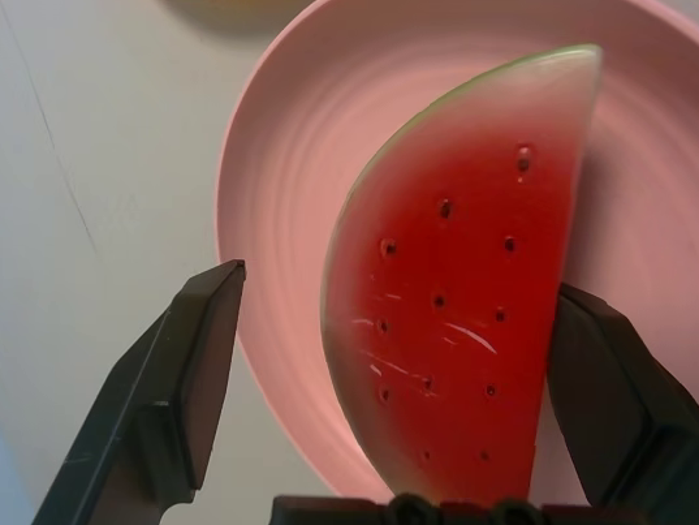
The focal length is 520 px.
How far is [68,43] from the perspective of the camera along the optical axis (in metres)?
0.283

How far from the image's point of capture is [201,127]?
23.3 centimetres

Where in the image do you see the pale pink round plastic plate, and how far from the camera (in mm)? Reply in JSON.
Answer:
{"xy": [281, 207], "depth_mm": 200}

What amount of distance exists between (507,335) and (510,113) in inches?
1.98

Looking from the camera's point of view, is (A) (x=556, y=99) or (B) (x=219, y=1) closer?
(A) (x=556, y=99)

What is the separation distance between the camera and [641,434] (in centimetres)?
8.1

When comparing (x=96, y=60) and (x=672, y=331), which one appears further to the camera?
(x=96, y=60)

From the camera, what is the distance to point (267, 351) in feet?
0.739

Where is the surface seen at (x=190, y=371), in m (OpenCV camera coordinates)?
(-0.026, 0.018, 0.085)

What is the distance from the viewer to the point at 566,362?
0.110m

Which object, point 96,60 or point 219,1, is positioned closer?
point 219,1

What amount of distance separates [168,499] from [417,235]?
0.077m

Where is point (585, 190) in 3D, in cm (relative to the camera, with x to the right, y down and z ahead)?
(6.2, -1.9, 13.5)

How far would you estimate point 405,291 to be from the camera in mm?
131

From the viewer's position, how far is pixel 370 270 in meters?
0.134

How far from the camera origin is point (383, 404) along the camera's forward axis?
0.144 m

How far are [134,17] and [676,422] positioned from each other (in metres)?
0.260
